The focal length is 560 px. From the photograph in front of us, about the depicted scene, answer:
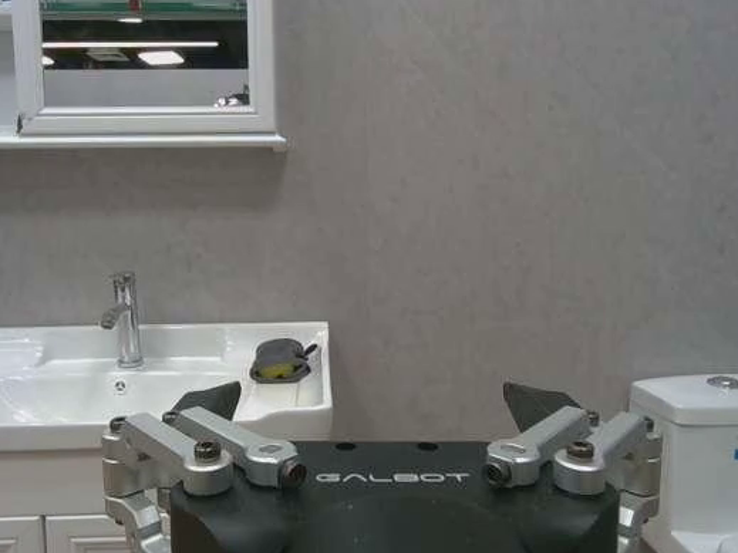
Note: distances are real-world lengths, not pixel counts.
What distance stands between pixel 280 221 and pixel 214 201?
140mm

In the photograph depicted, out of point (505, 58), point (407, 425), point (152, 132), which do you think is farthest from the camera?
point (407, 425)

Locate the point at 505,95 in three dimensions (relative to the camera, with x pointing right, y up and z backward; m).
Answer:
(0.265, 0.353, -1.087)

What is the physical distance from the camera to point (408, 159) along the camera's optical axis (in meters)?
1.10

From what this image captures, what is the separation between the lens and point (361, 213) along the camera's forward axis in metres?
1.12

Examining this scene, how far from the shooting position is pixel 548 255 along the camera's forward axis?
1141 millimetres

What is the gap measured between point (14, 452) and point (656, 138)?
1.21 metres

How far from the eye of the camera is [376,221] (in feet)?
3.67

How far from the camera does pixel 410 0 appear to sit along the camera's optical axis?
1.05 meters

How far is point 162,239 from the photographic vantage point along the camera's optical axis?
111.2cm

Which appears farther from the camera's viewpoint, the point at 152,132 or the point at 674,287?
the point at 674,287

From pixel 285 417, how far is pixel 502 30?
826mm

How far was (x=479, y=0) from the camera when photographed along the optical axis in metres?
1.05

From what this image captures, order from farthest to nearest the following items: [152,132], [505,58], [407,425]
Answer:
[407,425] → [505,58] → [152,132]

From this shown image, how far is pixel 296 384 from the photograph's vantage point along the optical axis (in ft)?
2.95

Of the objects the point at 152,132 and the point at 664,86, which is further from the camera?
the point at 664,86

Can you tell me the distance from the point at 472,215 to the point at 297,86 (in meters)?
0.43

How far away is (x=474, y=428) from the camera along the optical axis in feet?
3.96

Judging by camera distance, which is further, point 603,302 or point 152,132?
point 603,302

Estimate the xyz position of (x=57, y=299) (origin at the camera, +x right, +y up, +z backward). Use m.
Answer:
(-0.641, -0.047, -1.113)

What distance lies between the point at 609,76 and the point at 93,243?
1082 millimetres

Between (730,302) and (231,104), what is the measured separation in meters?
1.08

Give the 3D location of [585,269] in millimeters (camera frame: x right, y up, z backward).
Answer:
(439, 15, -1148)
